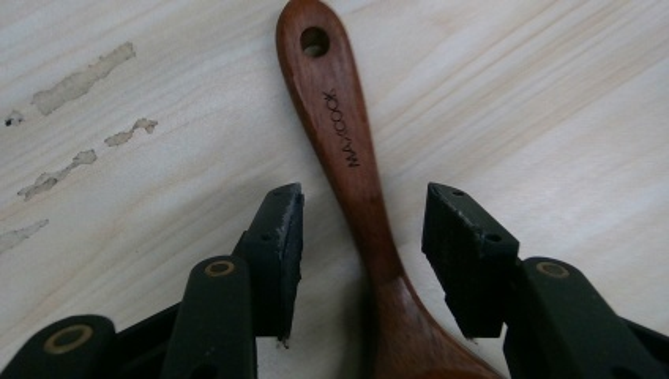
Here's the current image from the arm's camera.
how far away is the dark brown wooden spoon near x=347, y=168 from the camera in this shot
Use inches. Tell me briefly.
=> About 4.4in from the camera.
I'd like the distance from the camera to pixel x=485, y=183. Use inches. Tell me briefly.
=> Estimated at 4.8in.
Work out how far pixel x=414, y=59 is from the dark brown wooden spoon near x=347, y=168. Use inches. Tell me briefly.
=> Somewhere around 1.8in.
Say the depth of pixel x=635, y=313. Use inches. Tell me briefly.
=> 4.9in from the camera.
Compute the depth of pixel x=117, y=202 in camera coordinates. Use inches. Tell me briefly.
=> Depth: 4.6in.
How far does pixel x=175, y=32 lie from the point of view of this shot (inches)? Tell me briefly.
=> I'd estimate 4.6in.
